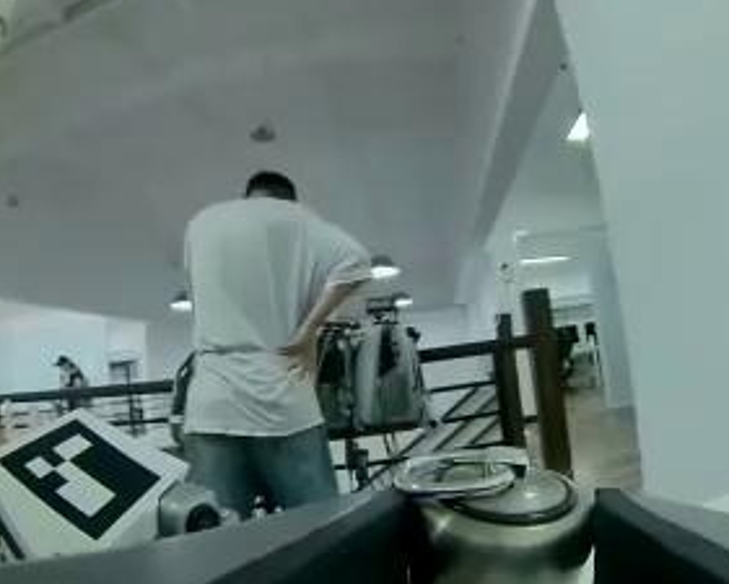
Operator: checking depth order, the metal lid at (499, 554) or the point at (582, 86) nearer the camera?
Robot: The metal lid at (499, 554)
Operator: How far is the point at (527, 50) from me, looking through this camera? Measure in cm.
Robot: 136.7 centimeters
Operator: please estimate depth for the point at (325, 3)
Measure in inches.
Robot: 103.7 inches
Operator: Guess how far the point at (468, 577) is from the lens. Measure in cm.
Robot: 8.6 centimeters
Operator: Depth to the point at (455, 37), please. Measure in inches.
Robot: 114.9 inches
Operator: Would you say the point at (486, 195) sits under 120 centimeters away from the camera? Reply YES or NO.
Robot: NO
